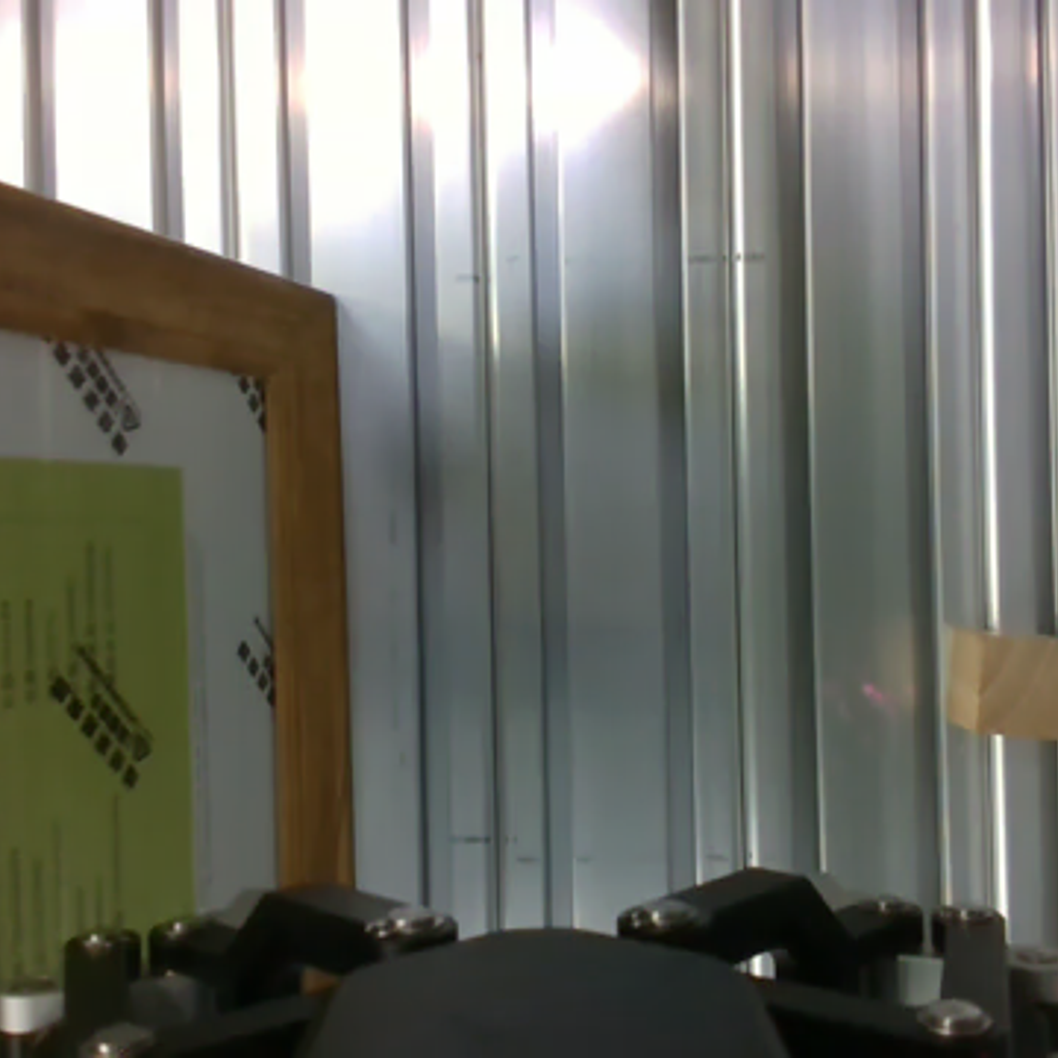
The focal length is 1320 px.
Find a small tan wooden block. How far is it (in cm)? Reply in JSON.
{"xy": [1012, 695], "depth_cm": 40.3}
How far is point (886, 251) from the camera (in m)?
0.430
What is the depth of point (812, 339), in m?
0.429
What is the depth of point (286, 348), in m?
0.403
